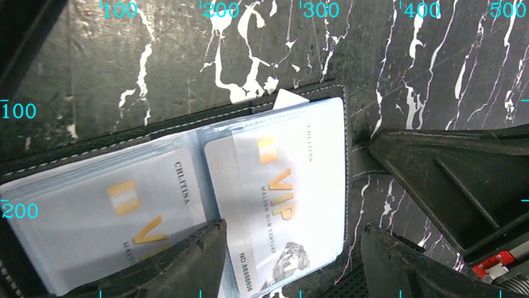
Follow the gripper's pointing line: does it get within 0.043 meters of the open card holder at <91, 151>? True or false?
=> false
